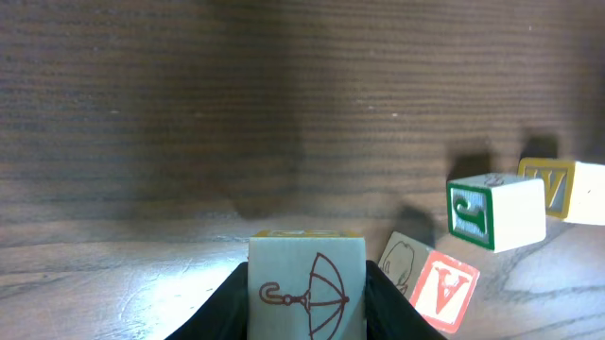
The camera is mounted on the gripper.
**Question:** Please report the distance between the lens and the cream block located at [307, 282].
**Answer:** Its depth is about 7.7 cm.

**Question:** What distance separates pixel [43, 31] from the red block located at [442, 290]?
**Answer:** Best guess: 18.4 cm.

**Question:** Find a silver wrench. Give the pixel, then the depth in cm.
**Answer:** I can't answer that: there isn't a silver wrench in the photo.

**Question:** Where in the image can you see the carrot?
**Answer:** I can't tell, because I don't see any carrot.

